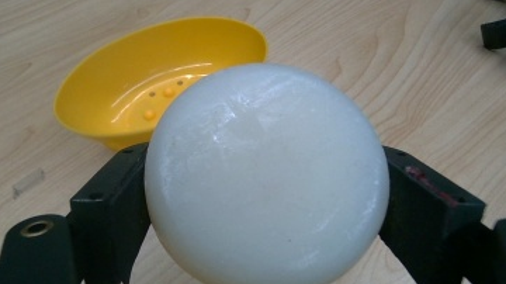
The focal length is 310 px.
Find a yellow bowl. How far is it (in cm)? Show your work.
Location: (122, 86)
Endpoints: (72, 130), (232, 20)
Size in the image = √((232 - 72)² + (130 - 20)²) = 194 px
Real size ≈ 11.7 cm
Depth = focal length × real size / size in the image = 310 × 11.7 / 194 = 18.7 cm
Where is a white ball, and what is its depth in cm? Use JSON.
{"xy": [267, 172], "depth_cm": 6.6}
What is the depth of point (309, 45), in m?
0.265
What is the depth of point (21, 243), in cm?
5.9
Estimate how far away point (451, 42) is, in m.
0.270
